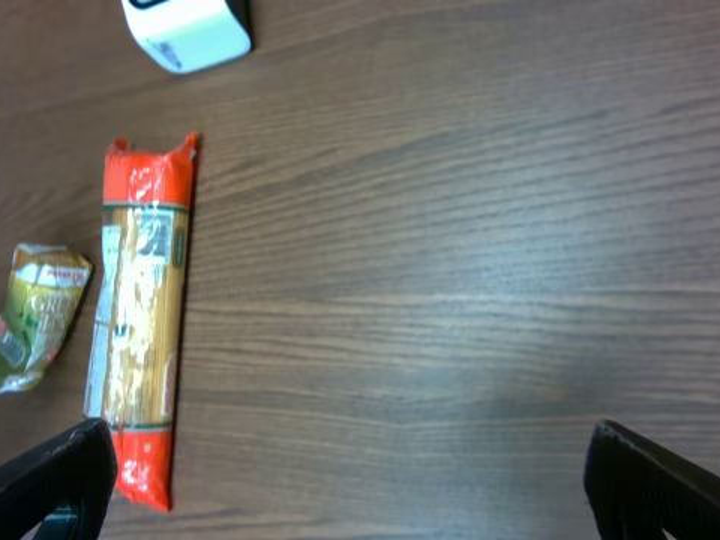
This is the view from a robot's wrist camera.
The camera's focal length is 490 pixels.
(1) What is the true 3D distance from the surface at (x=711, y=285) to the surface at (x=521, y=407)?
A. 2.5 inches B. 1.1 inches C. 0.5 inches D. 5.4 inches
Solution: D
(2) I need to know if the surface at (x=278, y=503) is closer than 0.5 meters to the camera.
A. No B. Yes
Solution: B
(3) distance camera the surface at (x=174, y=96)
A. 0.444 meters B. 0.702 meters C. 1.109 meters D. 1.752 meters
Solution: A
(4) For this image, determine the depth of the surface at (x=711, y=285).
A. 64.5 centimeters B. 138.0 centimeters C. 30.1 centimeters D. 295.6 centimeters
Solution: C
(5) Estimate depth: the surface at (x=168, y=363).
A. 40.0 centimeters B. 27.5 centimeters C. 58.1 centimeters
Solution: A
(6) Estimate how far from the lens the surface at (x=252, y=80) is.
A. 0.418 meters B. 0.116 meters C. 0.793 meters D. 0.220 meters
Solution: A
